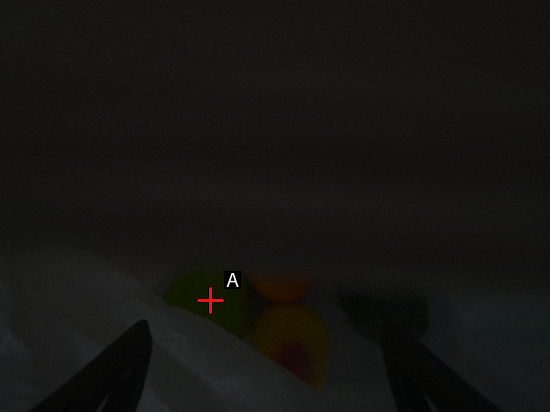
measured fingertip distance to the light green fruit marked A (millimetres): 127
